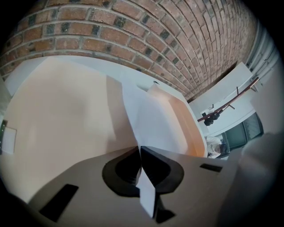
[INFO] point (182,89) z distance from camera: 26.5 inches
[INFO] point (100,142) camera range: 3.9 inches
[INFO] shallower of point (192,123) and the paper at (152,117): the paper at (152,117)
